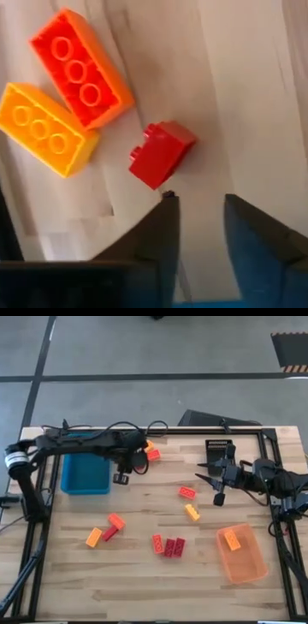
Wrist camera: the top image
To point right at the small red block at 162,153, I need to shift 1.9 cm left and 0.7 cm up.
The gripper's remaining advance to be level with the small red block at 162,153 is 4.2 cm.
